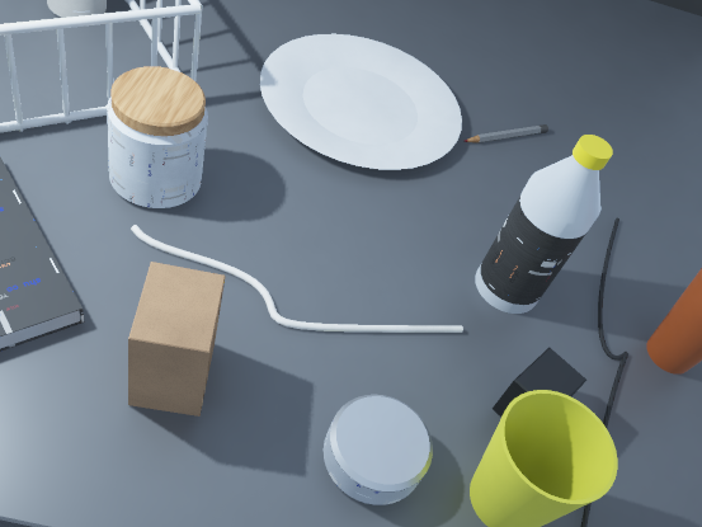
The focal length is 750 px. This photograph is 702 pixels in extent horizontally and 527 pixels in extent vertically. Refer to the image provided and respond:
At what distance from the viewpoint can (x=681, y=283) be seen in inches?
33.12

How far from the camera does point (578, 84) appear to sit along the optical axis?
1.060 metres

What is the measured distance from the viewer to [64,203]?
709mm

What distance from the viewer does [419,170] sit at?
861mm

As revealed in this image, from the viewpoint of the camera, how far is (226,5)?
3.217 feet

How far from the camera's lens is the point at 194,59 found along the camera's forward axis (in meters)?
0.801

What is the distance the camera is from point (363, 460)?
22.45 inches

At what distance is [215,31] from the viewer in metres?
0.940

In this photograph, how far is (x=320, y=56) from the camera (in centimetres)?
94.1
